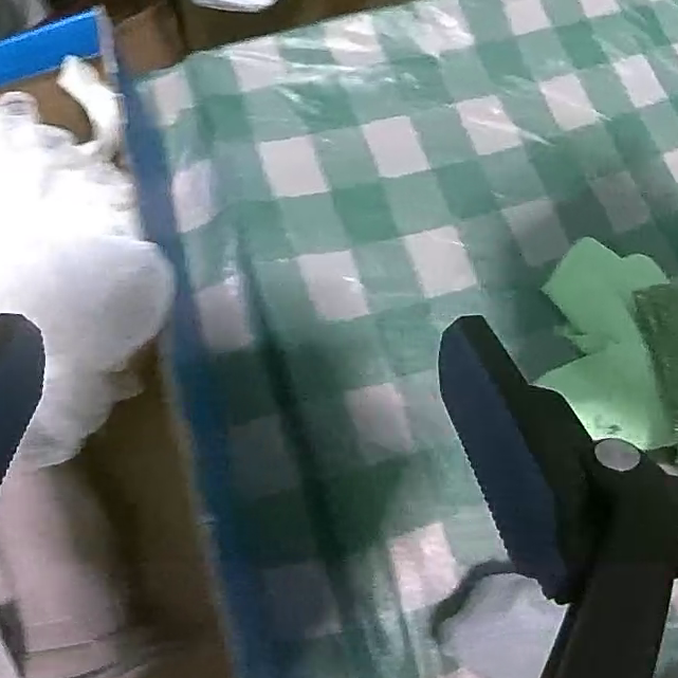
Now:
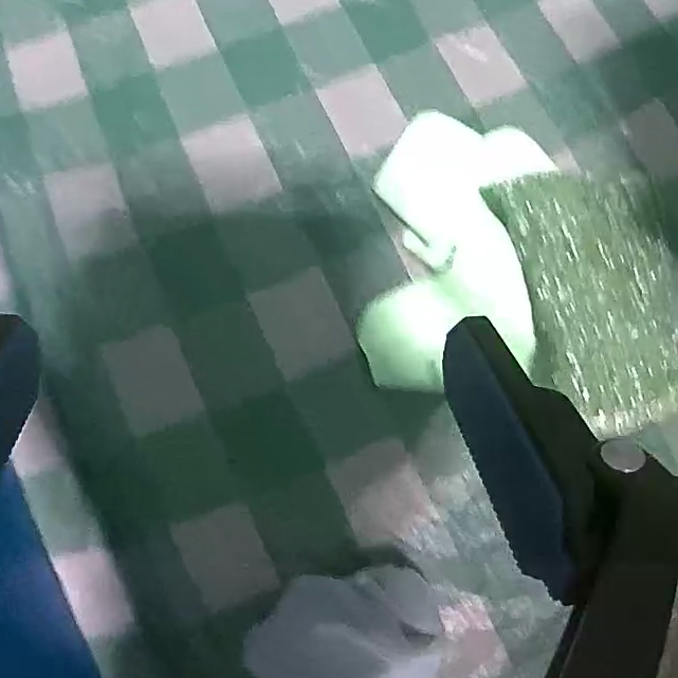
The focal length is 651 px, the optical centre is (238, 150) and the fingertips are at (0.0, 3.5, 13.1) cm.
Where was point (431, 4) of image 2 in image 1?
[587, 151]
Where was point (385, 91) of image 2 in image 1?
[554, 218]
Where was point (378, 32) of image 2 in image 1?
[549, 169]
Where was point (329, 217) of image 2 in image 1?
[511, 309]
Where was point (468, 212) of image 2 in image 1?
[610, 313]
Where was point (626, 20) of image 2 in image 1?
out of view
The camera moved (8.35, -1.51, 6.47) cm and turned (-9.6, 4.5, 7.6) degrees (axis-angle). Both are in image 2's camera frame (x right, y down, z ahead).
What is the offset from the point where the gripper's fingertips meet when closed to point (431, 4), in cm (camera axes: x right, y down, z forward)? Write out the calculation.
In image 1: (587, 151)
Lens distortion: too large to triangulate
Depth: about 28.5 cm
Right of the camera: about 8.9 cm
Down from the camera: about -6.7 cm
From the fingertips = (right, down, depth) - fingertips = (8.9, -6.7, 28.5) - (0.0, 3.5, 13.1) = (8.9, -10.2, 15.4) cm
Would closing now pinch that exact spot? no
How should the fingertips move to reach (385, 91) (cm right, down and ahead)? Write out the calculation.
In image 1: (554, 218)
Lens distortion: too large to triangulate
Depth: about 27.0 cm
Right of the camera: about 6.3 cm
Down from the camera: about -2.5 cm
From the fingertips = (right, down, depth) - fingertips = (6.3, -2.5, 27.0) - (0.0, 3.5, 13.1) = (6.3, -6.0, 13.9) cm
Would closing now pinch that exact spot? no
